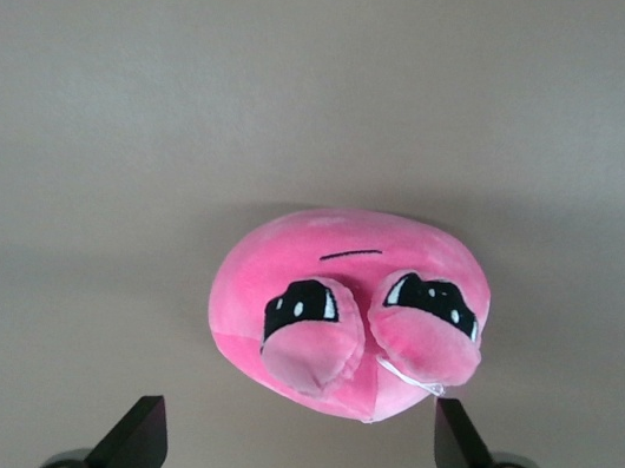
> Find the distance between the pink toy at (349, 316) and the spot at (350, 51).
229 millimeters
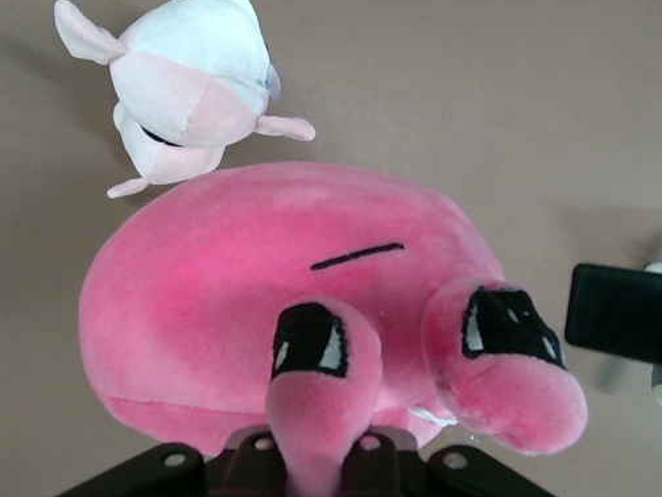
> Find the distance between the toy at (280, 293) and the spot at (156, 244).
46 millimeters
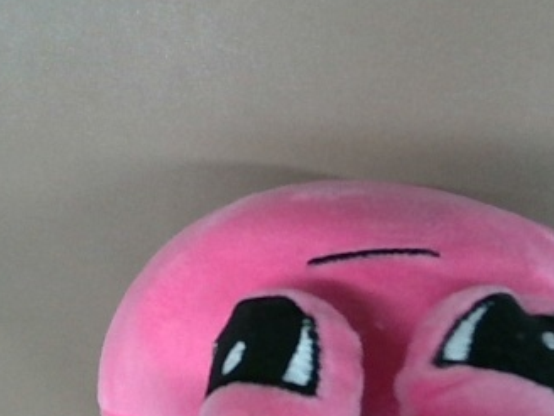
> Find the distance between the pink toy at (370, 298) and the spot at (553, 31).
171 millimeters
